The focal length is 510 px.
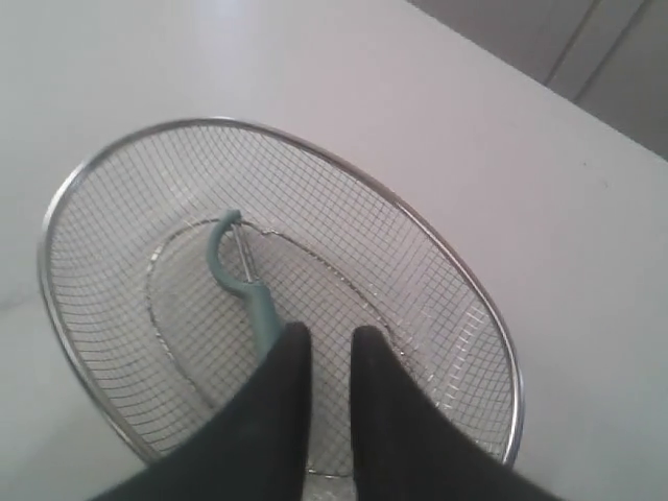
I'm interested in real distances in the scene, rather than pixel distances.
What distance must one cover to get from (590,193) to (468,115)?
12.5 centimetres

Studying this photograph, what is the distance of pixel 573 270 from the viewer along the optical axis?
39.9 centimetres

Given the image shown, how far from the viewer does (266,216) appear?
1.270ft

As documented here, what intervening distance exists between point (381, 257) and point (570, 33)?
61.7cm

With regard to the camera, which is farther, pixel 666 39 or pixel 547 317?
pixel 666 39

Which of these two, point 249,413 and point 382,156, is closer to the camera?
point 249,413

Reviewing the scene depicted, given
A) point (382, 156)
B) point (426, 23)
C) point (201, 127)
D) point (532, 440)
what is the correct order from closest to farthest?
point (532, 440) < point (201, 127) < point (382, 156) < point (426, 23)

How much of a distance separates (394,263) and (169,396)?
169mm

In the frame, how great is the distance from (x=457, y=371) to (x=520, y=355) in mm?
65

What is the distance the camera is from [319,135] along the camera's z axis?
0.444 meters

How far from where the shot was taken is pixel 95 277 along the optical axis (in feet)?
1.136

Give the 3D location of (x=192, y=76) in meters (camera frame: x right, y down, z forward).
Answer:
(-0.125, -0.137, 0.463)

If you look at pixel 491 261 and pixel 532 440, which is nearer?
pixel 532 440

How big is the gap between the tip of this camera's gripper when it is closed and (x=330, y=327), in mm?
238

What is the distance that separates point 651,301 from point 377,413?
38.9 centimetres

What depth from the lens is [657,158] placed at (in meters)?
0.467

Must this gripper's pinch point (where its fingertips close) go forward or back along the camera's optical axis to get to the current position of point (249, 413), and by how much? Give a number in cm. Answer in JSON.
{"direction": "back", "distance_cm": 4.1}

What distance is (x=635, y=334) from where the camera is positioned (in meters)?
0.376

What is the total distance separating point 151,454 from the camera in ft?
0.836

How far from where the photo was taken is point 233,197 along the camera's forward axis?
1.271ft

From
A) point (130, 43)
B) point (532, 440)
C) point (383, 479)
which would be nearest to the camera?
point (383, 479)

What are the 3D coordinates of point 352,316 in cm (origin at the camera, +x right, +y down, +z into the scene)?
(1.4, 6.1, 35.9)

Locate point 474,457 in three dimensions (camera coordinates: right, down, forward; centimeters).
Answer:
(1.9, 3.1, 6.9)

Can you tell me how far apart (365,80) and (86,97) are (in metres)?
0.245

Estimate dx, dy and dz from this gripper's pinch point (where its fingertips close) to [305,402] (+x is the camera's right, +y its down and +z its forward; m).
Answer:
(-0.005, 0.002, -0.020)

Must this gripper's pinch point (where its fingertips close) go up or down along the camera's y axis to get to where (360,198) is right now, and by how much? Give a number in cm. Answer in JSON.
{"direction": "up", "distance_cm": 5.3}

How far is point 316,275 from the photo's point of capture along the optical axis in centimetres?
37.4
